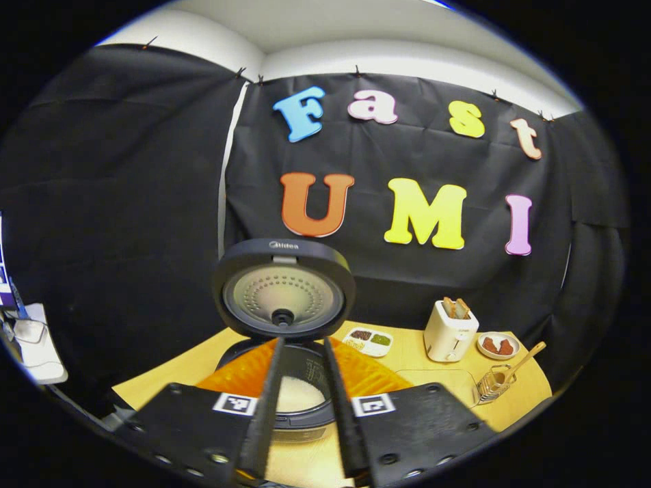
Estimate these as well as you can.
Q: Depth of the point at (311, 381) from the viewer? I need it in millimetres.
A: Maybe 332 mm.
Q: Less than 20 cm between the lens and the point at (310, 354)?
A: No.
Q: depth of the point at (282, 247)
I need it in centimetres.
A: The point at (282, 247) sits about 22.9 cm away.
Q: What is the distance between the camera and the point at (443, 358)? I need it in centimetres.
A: About 47.5 cm from the camera.
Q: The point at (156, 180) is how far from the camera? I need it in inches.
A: 24.2 in or so.
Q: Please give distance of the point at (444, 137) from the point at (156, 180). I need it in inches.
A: I'd say 45.8 in.
